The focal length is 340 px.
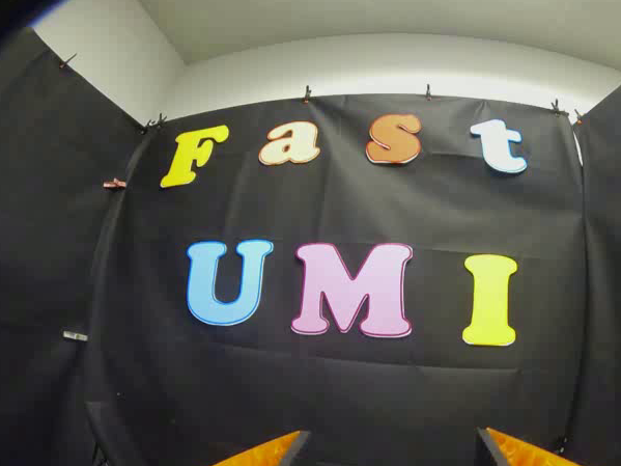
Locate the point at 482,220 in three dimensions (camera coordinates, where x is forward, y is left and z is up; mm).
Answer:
(973, -531, 62)

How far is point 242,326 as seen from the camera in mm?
1002

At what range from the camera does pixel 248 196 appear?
1209mm

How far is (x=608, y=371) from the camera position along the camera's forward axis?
59.2 cm

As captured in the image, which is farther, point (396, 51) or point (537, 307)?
point (396, 51)

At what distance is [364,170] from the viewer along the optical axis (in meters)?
1.149

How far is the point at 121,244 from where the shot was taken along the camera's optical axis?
1.282 m

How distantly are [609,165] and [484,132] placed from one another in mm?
494

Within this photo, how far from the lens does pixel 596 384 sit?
611 millimetres

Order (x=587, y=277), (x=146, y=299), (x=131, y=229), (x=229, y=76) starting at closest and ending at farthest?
(x=587, y=277) < (x=146, y=299) < (x=131, y=229) < (x=229, y=76)

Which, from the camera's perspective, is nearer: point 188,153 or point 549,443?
point 549,443

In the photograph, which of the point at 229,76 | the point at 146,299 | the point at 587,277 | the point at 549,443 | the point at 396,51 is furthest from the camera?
the point at 229,76

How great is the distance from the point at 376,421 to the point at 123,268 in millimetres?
1132

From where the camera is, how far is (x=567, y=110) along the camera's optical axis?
116.7 cm

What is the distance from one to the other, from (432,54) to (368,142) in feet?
2.788

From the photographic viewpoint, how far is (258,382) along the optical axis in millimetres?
920

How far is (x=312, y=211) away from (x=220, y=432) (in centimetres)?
87.4

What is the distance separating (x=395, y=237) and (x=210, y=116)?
1148mm

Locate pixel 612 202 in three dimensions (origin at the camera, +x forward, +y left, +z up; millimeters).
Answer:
(793, -955, 179)

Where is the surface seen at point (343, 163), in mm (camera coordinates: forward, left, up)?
(1175, -105, 282)

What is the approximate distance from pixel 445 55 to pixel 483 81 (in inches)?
11.90

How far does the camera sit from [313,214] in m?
1.110

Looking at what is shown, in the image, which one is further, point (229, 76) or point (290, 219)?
point (229, 76)
